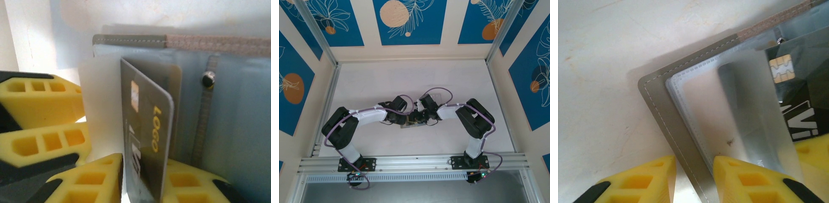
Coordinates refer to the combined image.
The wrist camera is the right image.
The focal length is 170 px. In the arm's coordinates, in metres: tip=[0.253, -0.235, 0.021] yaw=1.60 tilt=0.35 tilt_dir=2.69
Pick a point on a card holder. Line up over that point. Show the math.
Card holder: pixel (657, 106)
Where the gripper would land: (696, 163)
Offset right in the picture ≈ -0.020 m
Offset up in the picture ≈ 0.034 m
Picture right, in the arm's axes = (cos(yaw), sin(yaw)) = (cos(1.60), sin(1.60)) = (-0.029, 1.000)
Picture up, in the arm's axes = (-sin(yaw), cos(yaw)) = (-1.000, -0.029)
Move = offset right × picture right + offset up × picture up = -0.020 × (-0.029, 1.000) + 0.034 × (-1.000, -0.029) = (-0.033, -0.021) m
Target = tip + move = (0.253, -0.235) + (-0.033, -0.021) = (0.220, -0.256) m
Distance to move = √((-0.033)² + (-0.021)²) = 0.039 m
Lined up before the move (within 0.02 m)? 0.039 ≥ 0.02, so no
